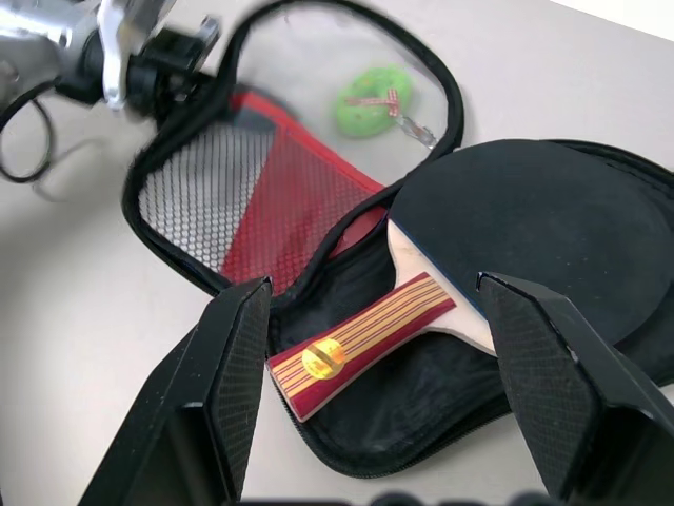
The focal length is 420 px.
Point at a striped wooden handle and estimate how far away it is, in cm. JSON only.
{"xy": [312, 371], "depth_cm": 20.2}
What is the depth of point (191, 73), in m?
0.28
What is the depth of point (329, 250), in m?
0.26
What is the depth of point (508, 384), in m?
0.09
